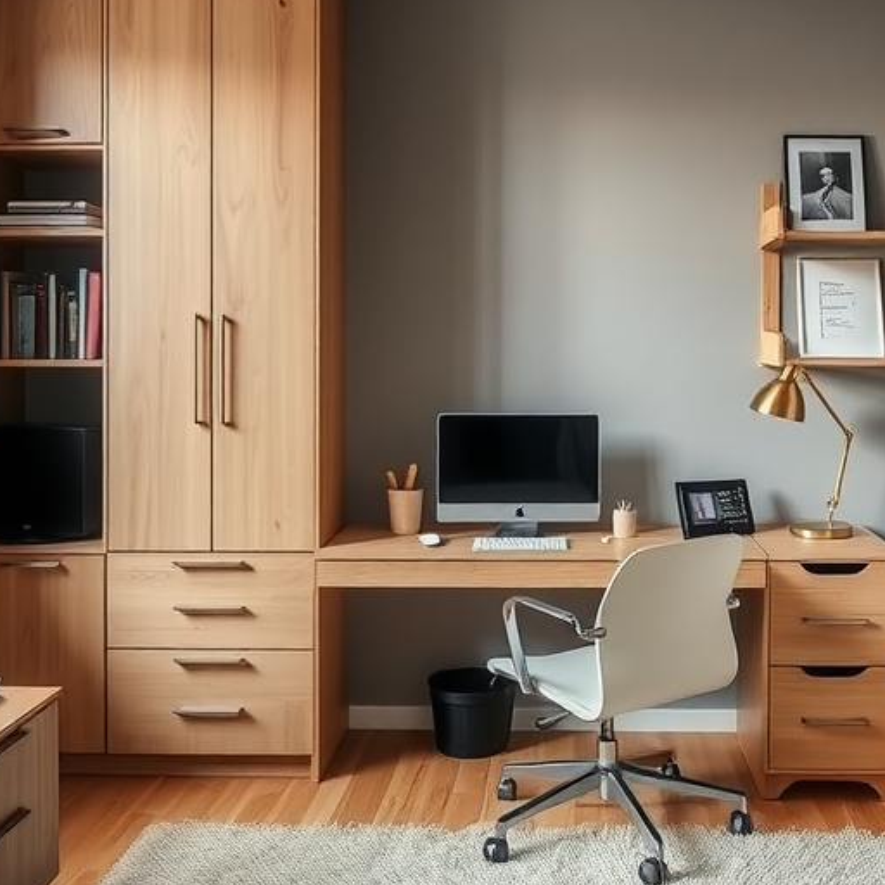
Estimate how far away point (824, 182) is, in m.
3.660
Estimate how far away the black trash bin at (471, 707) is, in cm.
351.2
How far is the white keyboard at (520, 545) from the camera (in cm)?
335.0
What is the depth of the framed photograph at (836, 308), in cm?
369.3
